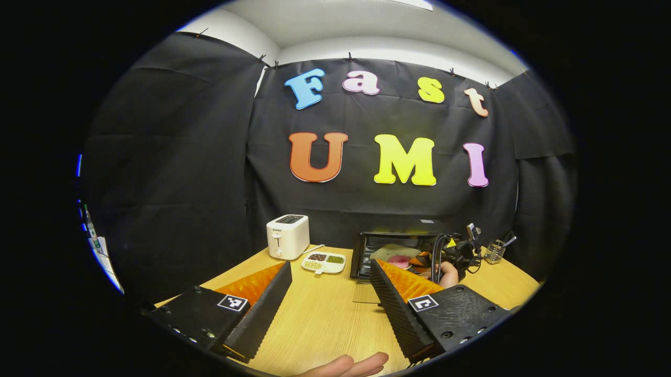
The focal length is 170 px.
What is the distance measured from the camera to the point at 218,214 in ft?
2.224

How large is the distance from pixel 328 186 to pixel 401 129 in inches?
21.30

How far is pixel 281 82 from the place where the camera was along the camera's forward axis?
2.857 ft

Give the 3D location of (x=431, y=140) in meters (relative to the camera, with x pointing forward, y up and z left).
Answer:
(0.788, 0.327, -0.555)

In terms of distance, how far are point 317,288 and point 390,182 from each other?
2.139ft

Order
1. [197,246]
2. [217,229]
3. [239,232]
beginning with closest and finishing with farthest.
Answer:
[197,246]
[217,229]
[239,232]

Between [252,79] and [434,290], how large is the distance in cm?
123.0

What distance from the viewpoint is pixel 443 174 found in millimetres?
767

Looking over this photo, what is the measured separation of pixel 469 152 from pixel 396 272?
3.328 ft

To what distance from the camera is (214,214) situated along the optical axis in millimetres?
657

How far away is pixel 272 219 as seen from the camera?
0.921 m

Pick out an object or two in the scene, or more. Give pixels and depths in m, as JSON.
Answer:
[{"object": "counter", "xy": [325, 314], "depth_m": 0.317}]

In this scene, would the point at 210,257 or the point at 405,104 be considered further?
the point at 405,104

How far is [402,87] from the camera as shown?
31.13 inches

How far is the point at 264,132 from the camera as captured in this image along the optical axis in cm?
84.9

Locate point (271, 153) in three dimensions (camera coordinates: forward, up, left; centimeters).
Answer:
(86.7, 24.1, 34.2)

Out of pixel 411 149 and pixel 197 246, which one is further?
pixel 411 149

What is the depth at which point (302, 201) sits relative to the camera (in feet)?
2.871
